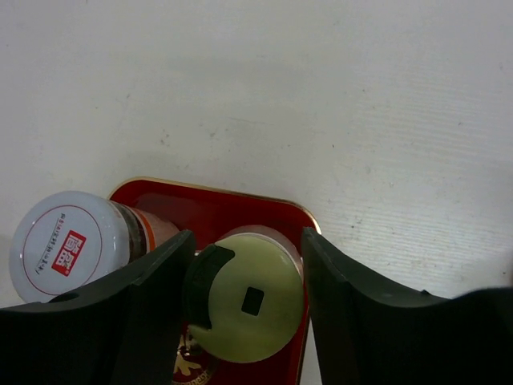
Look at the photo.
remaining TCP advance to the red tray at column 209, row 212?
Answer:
I'd say 67 mm.
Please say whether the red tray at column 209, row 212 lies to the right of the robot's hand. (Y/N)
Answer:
N
